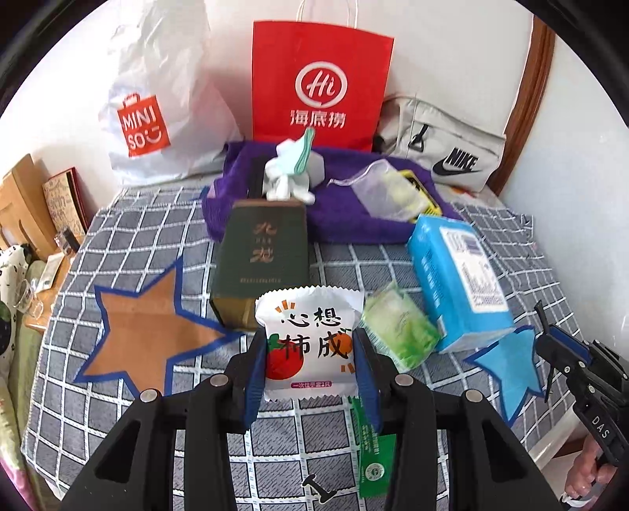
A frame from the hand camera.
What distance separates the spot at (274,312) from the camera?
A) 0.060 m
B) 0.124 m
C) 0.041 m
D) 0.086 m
B

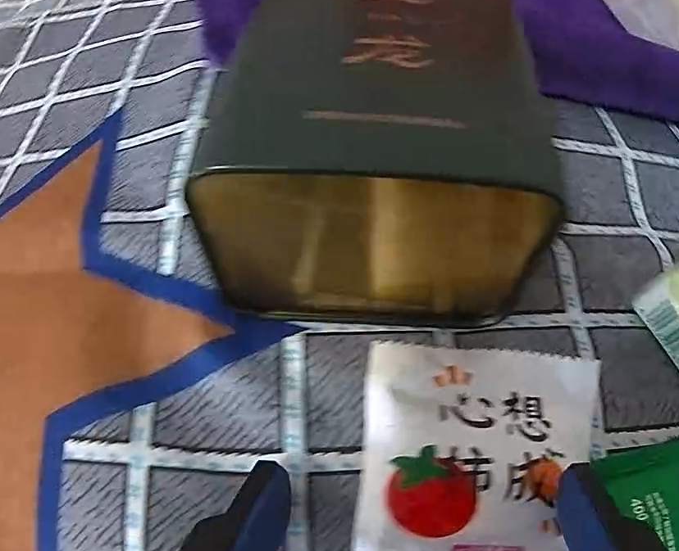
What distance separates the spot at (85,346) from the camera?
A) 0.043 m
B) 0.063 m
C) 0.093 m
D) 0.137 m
D

